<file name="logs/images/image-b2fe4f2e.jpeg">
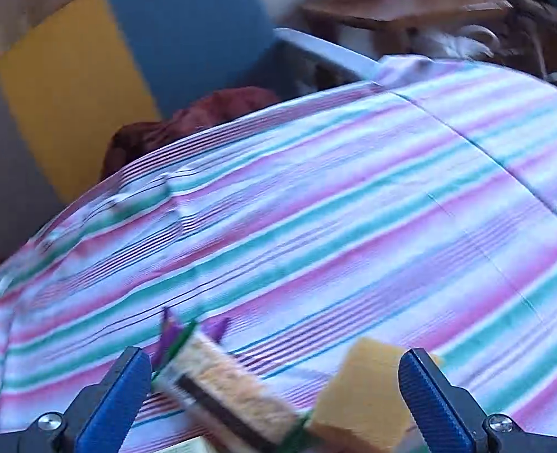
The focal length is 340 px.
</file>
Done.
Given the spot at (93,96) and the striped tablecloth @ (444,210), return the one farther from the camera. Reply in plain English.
The spot at (93,96) sits farther back.
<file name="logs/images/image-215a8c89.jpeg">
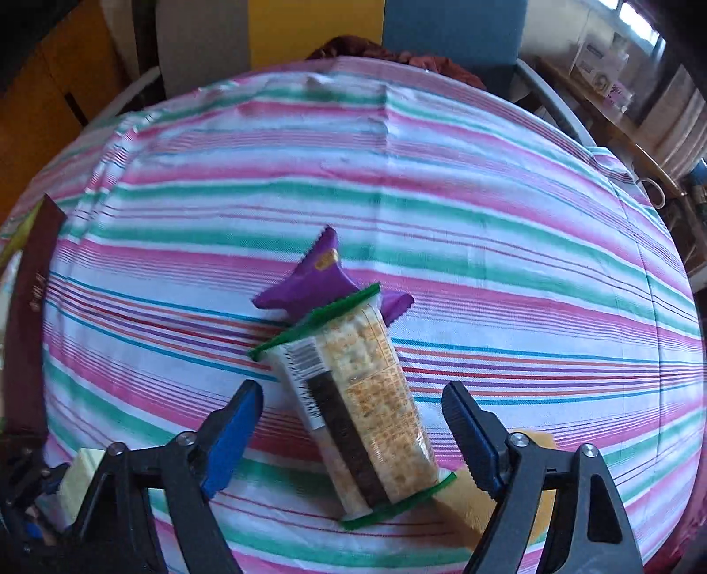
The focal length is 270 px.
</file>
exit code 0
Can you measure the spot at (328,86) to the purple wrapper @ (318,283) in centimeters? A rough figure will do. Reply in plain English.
Somewhere around 23 cm.
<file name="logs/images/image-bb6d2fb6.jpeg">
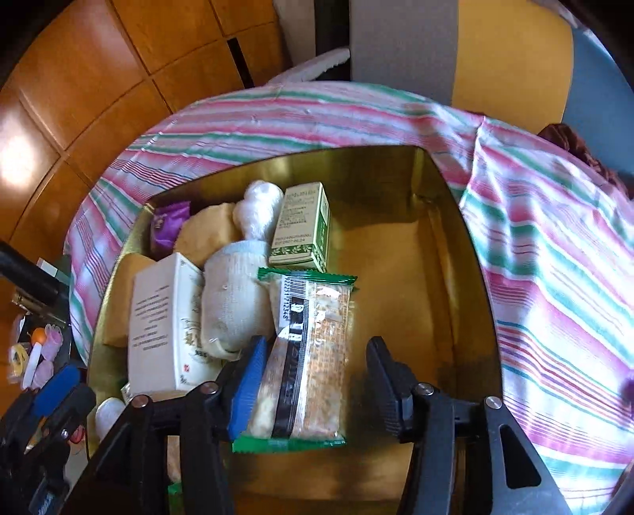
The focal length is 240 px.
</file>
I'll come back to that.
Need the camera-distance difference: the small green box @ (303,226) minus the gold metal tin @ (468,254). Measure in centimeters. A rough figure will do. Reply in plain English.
The small green box @ (303,226) is 4 cm farther back.
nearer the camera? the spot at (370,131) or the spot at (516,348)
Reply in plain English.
The spot at (516,348) is closer to the camera.
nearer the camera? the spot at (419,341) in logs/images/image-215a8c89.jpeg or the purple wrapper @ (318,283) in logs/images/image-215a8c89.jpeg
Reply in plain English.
That would be the purple wrapper @ (318,283) in logs/images/image-215a8c89.jpeg.
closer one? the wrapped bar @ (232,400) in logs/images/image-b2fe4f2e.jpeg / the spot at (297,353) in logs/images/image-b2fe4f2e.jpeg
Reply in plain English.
The wrapped bar @ (232,400) in logs/images/image-b2fe4f2e.jpeg is in front.
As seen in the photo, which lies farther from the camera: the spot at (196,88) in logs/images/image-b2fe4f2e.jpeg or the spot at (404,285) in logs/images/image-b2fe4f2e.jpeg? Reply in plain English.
The spot at (196,88) in logs/images/image-b2fe4f2e.jpeg is the more distant one.
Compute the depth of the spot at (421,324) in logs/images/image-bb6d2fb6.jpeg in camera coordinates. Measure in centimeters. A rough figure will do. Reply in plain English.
Somewhere near 15 cm.
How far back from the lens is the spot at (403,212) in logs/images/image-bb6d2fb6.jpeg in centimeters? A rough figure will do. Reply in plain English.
19 cm from the camera.
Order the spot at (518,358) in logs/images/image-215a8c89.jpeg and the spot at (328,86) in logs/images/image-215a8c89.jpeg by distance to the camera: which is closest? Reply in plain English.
The spot at (518,358) in logs/images/image-215a8c89.jpeg is nearer the lens.
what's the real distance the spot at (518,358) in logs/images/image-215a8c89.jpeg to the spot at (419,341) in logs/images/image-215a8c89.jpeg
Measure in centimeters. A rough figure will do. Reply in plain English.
About 7 cm apart.
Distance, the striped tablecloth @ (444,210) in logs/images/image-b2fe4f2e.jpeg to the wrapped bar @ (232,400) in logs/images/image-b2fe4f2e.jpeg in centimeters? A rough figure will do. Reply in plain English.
Close to 24 cm.
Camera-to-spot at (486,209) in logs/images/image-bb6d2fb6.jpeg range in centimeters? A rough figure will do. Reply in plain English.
About 17 cm from the camera.
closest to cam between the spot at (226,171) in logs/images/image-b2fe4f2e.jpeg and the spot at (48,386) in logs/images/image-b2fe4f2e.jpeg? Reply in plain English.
Pretty sure it's the spot at (48,386) in logs/images/image-b2fe4f2e.jpeg.
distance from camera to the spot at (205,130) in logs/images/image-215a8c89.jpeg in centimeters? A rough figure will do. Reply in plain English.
The camera is 20 cm from the spot at (205,130) in logs/images/image-215a8c89.jpeg.
